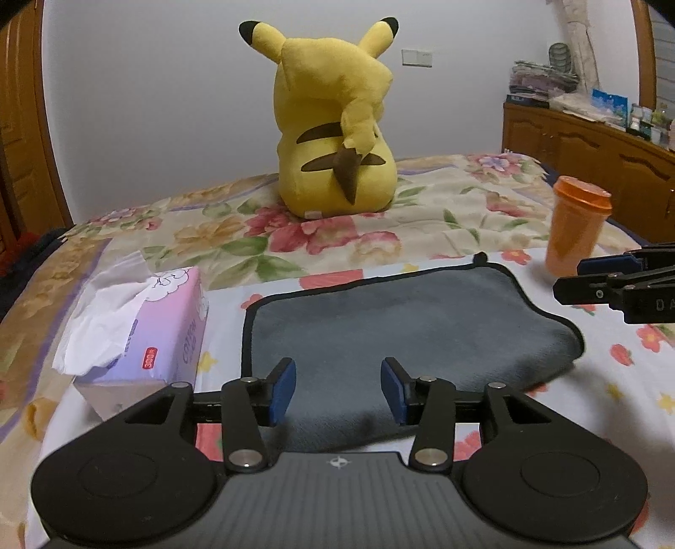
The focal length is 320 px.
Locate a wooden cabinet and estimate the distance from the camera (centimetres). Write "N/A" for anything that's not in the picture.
(591,152), 98 cm
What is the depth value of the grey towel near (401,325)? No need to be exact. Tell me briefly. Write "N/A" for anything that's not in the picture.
It's about 28 cm away.
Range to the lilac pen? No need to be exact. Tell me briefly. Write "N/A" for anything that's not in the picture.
N/A
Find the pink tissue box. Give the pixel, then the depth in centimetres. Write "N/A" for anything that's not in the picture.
(148,325), 22 cm
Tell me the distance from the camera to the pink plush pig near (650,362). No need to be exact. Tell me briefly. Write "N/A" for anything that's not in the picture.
N/A
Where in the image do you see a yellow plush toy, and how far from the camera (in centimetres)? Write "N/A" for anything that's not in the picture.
(333,127), 50 cm
